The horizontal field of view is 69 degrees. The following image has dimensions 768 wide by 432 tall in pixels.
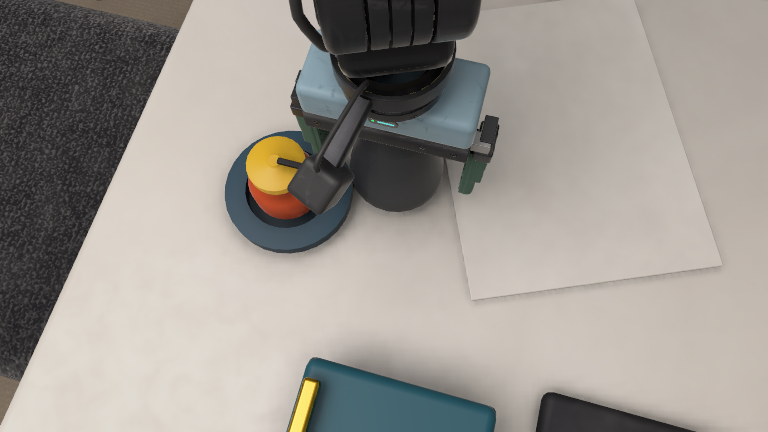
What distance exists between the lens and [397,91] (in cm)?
30.3

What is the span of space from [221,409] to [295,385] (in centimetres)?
6.2

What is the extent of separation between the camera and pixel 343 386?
39.3cm

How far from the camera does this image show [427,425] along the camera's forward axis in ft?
1.260

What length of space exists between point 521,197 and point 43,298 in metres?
0.634

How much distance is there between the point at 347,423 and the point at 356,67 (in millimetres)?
240

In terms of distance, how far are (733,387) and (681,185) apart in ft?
0.572

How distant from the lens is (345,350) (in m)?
0.467

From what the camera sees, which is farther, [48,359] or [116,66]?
[116,66]

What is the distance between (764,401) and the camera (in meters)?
0.448

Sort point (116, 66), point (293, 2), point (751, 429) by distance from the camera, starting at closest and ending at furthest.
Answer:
point (293, 2) → point (751, 429) → point (116, 66)

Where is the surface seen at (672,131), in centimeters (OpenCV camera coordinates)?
(26.8, -7.9, 52.1)

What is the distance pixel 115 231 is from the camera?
50.4 centimetres

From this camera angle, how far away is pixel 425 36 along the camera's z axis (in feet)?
0.813

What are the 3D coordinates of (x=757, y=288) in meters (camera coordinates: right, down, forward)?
(0.318, 0.062, 0.476)

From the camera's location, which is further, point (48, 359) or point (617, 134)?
point (617, 134)

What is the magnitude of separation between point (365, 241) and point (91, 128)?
21.39 inches

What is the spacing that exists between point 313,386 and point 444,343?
0.131 m

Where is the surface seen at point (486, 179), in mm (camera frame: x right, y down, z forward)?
(93, -33, 509)

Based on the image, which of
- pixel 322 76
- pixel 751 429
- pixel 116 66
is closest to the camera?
pixel 322 76

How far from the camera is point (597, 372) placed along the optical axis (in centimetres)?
45.7

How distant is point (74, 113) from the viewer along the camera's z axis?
32.53 inches
